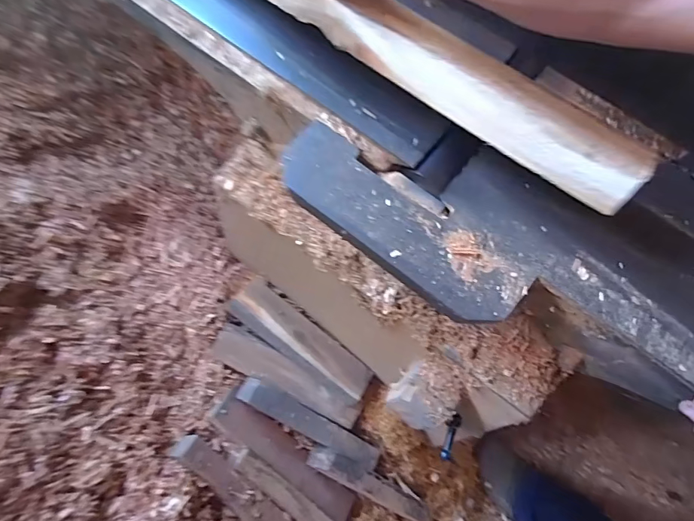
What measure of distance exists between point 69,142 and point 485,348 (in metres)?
0.794

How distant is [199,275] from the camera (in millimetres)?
745

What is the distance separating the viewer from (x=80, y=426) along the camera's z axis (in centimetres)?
61.2

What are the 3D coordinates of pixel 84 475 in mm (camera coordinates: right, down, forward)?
(-367, 301, 599)

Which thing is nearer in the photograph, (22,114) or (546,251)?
(546,251)

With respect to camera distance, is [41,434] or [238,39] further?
[41,434]

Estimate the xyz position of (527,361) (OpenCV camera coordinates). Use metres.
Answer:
(0.199, 0.111, 0.472)

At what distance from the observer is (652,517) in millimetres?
1055

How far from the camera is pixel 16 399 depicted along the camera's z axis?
57.8 centimetres

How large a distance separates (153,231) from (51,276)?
182 mm

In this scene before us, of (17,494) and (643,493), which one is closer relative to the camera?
(17,494)

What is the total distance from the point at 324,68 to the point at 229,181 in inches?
8.01

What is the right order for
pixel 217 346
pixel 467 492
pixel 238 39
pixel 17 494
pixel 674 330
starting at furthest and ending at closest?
pixel 467 492 → pixel 217 346 → pixel 17 494 → pixel 238 39 → pixel 674 330

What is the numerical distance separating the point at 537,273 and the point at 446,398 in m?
0.239

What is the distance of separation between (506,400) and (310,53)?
17.07 inches

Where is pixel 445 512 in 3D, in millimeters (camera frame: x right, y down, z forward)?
(214, 547, 931)

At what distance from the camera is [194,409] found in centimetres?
71.1

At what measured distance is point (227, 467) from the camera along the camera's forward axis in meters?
0.680

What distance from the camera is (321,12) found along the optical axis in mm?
392

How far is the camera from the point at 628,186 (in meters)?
0.323

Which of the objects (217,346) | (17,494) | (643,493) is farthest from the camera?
(643,493)

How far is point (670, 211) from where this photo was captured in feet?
1.311

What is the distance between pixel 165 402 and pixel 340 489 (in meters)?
0.358
